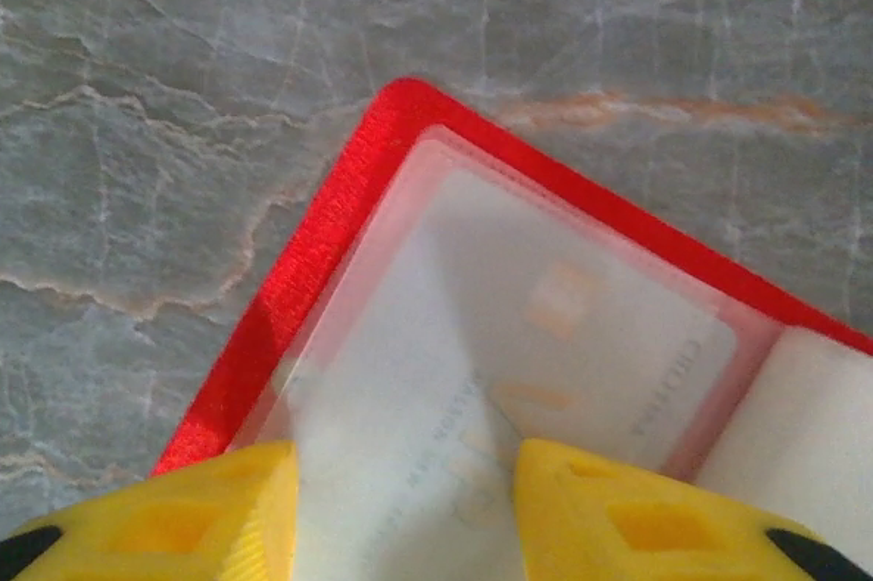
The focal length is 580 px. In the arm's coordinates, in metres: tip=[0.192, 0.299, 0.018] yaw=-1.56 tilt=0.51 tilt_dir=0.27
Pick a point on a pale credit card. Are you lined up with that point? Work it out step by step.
Pale credit card: at (594, 346)
Spot straight below the gripper: (410, 467)
Offset right in the picture: about 0.028 m
Offset up in the picture: about 0.021 m
Picture right, in the arm's axes = (cos(yaw), sin(yaw)) = (cos(-1.56), sin(-1.56)) = (0.011, -1.000)
Picture up, in the arm's axes = (-sin(yaw), cos(yaw)) = (1.000, 0.011)
Move = offset right * picture right + offset up * picture up = 0.028 * (0.011, -1.000) + 0.021 * (1.000, 0.011) = (0.021, -0.028) m
Target = tip + move = (0.192, 0.299) + (0.021, -0.028) = (0.213, 0.271) m
Length of the move = sqrt(0.021^2 + (-0.028)^2) = 0.035 m
Lined up (within 0.02 m)? 0.035 >= 0.02, so no
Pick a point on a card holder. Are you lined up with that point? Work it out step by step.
Card holder: at (306, 250)
Spot straight below the gripper: (410, 467)
Offset right in the picture: about -0.018 m
Offset up in the picture: about 0.036 m
Picture right, in the arm's axes = (cos(yaw), sin(yaw)) = (cos(-1.56), sin(-1.56)) = (0.011, -1.000)
Picture up, in the arm's axes = (-sin(yaw), cos(yaw)) = (1.000, 0.011)
Move = offset right * picture right + offset up * picture up = -0.018 * (0.011, -1.000) + 0.036 * (1.000, 0.011) = (0.036, 0.018) m
Target = tip + move = (0.192, 0.299) + (0.036, 0.018) = (0.228, 0.317) m
Length of the move = sqrt(0.036^2 + 0.018^2) = 0.040 m
Lined up (within 0.02 m)? 0.040 >= 0.02, so no
